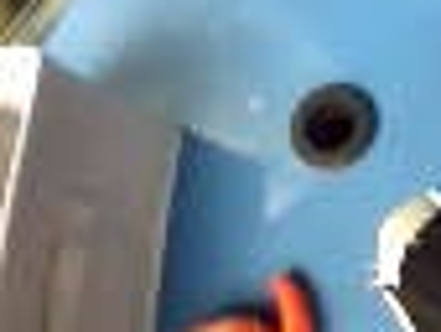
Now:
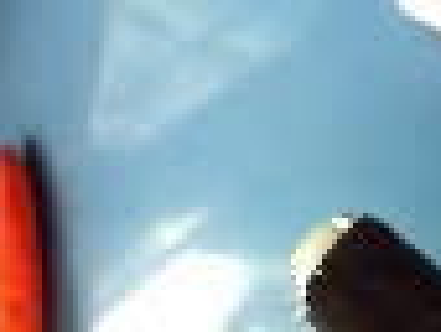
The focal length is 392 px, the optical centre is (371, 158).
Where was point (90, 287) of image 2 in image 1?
out of view
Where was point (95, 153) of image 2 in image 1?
[353, 276]
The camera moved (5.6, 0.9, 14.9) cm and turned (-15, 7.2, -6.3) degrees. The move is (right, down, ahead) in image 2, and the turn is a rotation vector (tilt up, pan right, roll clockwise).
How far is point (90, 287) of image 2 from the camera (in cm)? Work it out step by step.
Match in image 1: out of view, so can't triangulate
Depth by eye: about 13.5 cm
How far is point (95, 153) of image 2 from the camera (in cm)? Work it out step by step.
Match in image 1: (353, 276)
Lens distortion: too large to triangulate
Depth by eye: about 13.7 cm
